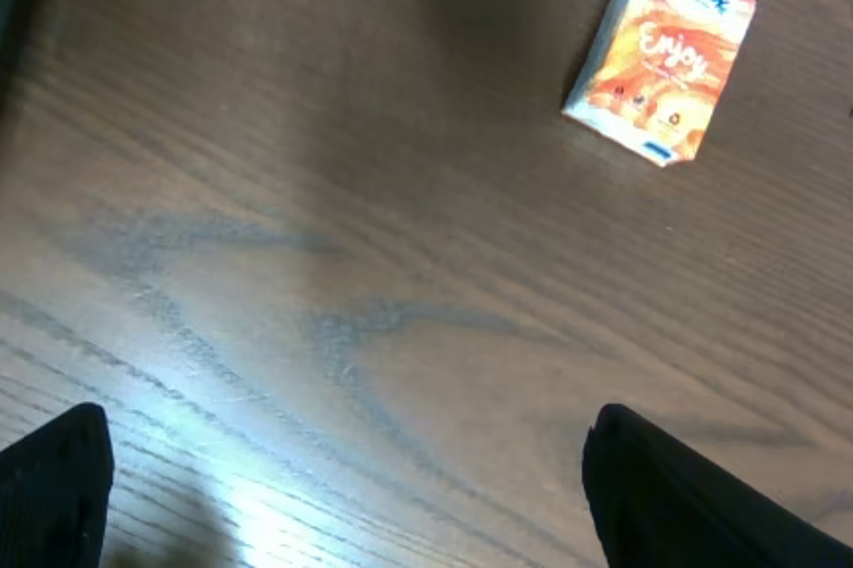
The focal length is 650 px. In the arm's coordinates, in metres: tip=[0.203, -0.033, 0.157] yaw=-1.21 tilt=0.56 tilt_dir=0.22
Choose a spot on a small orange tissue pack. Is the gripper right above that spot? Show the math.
Small orange tissue pack: at (650, 84)
Where the gripper would land: (307, 335)
Offset right in the picture: about 0.131 m
Offset up in the picture: about 0.099 m
Picture right, in the arm's axes = (cos(yaw), sin(yaw)) = (cos(-1.21), sin(-1.21)) = (0.353, -0.936)
Picture up, in the arm's axes = (-sin(yaw), cos(yaw)) = (0.936, 0.353)
Move = offset right * picture right + offset up * picture up = 0.131 * (0.353, -0.936) + 0.099 * (0.936, 0.353) = (0.139, -0.088) m
New position = tip + move = (0.203, -0.033) + (0.139, -0.088) = (0.342, -0.121) m
Length of the move = sqrt(0.139^2 + (-0.088)^2) = 0.165 m
Lined up (within 0.02 m)? 0.165 >= 0.02, so no
